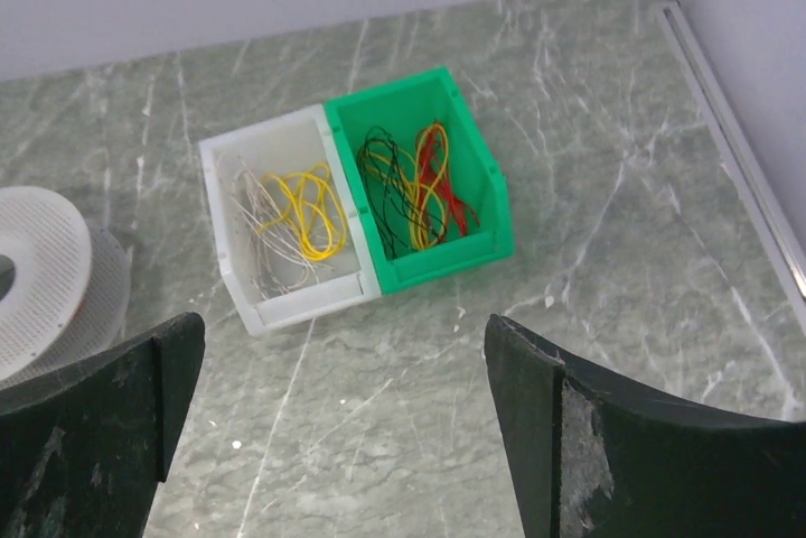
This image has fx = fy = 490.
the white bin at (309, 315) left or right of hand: Left.
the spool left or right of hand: Left.
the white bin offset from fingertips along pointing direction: 15.7 centimeters.
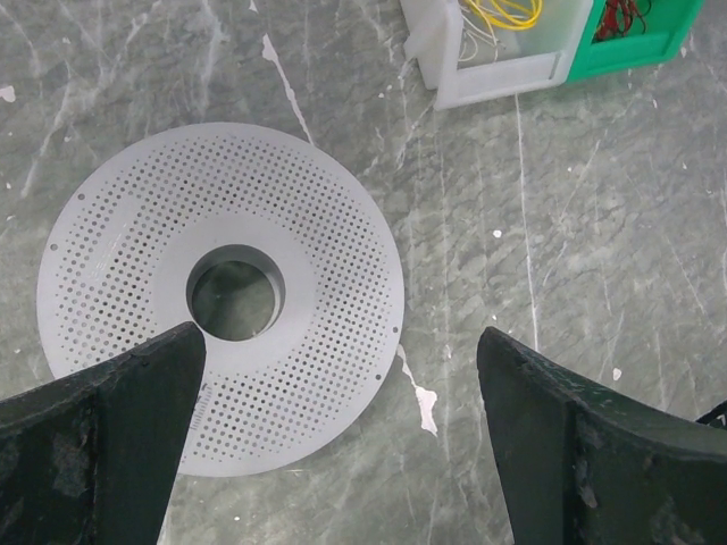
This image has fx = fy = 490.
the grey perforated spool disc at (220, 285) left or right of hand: Left.
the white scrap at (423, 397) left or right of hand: Right.
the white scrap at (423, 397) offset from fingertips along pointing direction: 8.0 centimeters.
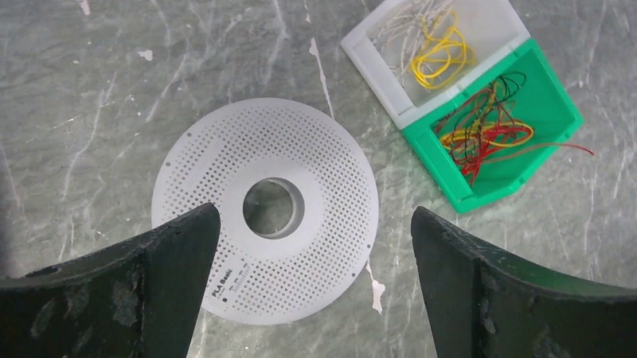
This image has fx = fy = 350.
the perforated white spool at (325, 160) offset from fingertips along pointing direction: 12.9 centimeters.
